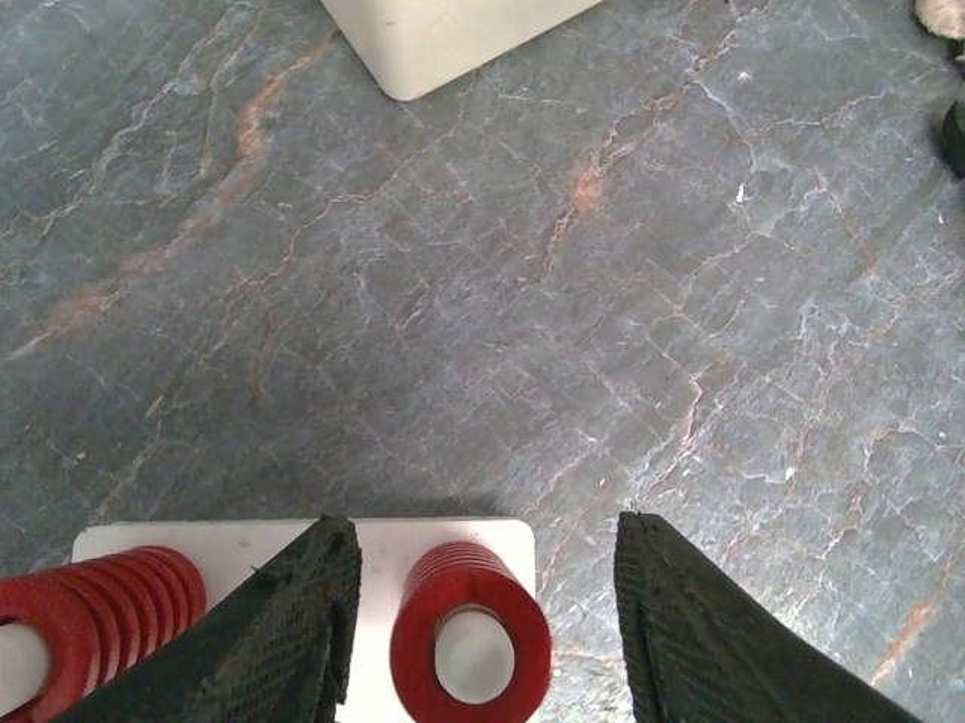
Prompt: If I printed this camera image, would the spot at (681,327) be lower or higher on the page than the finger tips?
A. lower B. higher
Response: B

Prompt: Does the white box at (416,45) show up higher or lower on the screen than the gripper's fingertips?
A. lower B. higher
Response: B

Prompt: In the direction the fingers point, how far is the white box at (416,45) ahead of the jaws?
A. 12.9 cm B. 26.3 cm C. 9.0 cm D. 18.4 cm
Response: A

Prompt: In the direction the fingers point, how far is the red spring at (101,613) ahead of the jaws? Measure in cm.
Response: 0.6 cm

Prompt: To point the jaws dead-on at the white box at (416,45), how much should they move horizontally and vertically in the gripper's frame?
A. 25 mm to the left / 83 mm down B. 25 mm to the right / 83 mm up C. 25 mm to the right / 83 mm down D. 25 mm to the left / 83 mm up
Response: D

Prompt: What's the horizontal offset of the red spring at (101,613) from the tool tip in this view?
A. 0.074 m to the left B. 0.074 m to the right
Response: A

